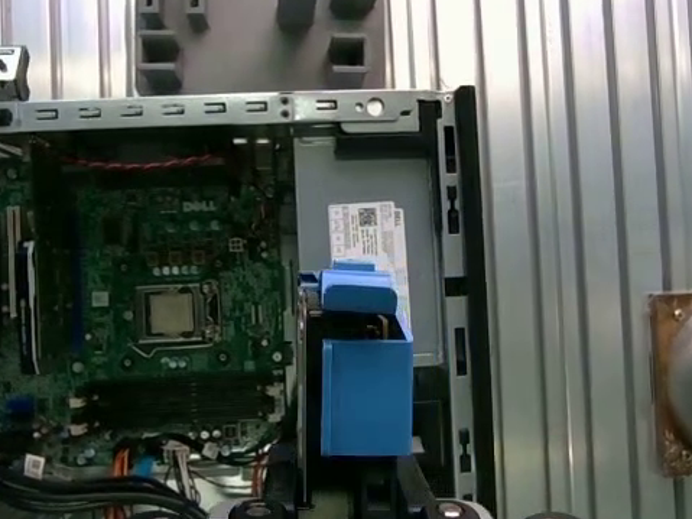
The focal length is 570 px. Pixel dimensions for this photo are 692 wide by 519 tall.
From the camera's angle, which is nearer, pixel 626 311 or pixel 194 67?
pixel 194 67

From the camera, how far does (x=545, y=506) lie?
0.506 m

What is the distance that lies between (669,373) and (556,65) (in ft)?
0.922

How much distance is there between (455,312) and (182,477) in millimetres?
234

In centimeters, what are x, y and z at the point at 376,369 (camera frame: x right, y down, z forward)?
(0.6, 2.4, 12.4)

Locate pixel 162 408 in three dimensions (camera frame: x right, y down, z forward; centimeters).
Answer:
(-14.3, 11.6, 44.0)

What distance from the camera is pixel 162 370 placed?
17.43 inches

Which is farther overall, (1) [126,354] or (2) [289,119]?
(1) [126,354]

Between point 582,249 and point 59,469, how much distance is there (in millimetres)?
447

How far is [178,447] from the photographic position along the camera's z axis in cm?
42.5

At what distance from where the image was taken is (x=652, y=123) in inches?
20.30

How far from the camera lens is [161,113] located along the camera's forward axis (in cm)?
29.4

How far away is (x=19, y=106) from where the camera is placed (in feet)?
0.933

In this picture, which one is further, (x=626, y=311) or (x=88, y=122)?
(x=626, y=311)

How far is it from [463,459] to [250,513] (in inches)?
9.23

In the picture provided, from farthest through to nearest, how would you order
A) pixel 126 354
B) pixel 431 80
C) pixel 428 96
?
1. pixel 431 80
2. pixel 126 354
3. pixel 428 96

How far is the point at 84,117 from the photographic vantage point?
289 millimetres

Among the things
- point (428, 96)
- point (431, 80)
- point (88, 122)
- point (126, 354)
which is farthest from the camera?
point (431, 80)

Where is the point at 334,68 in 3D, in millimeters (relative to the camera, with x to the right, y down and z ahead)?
(-9, -146, 434)

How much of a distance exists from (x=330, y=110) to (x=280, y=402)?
0.245 metres

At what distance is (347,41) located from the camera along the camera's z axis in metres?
0.439

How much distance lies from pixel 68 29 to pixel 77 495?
359mm

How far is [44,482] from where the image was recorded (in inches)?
14.44
